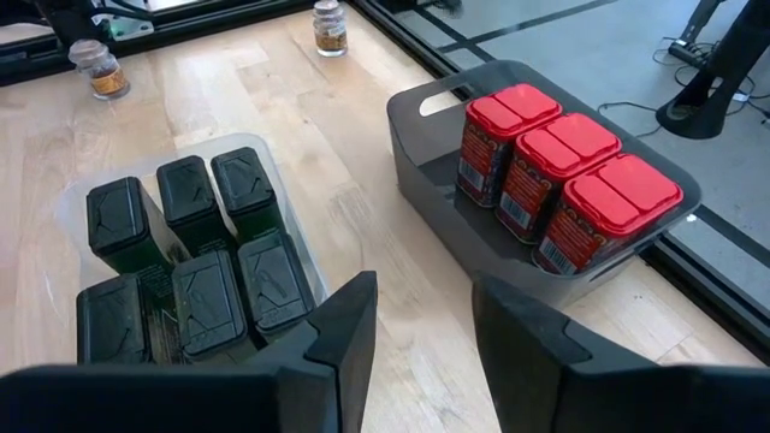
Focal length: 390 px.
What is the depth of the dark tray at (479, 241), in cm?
28.1
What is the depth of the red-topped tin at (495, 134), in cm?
31.9
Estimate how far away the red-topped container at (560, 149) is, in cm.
28.6
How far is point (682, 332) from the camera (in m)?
0.269
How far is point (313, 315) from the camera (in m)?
0.075
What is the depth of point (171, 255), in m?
0.256
